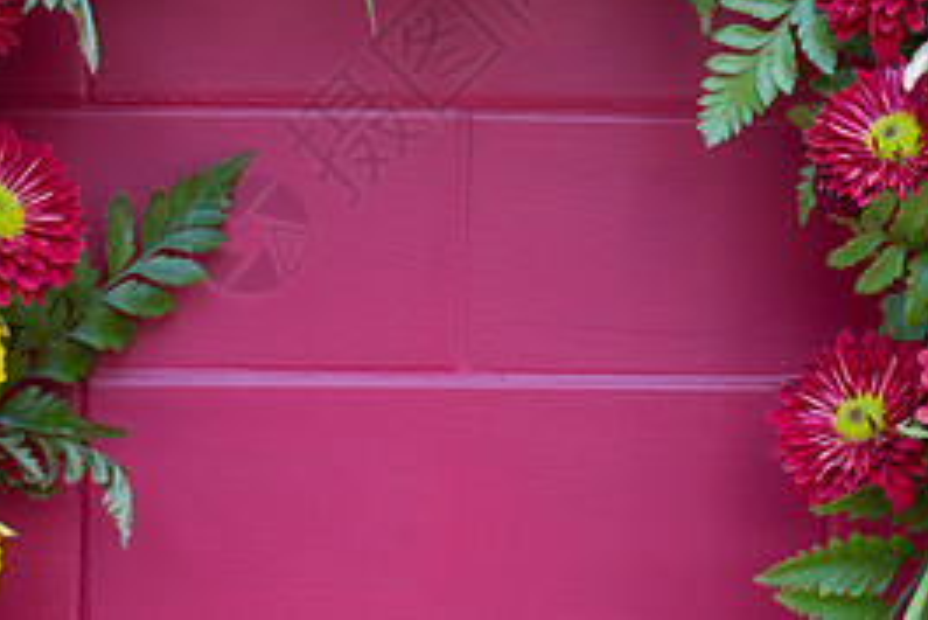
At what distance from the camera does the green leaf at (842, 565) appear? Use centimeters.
82.6 cm
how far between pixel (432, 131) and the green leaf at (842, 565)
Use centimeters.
22.1 cm
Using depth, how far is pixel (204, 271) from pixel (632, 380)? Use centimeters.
17.0 cm
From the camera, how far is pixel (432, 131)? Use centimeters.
89.1 cm
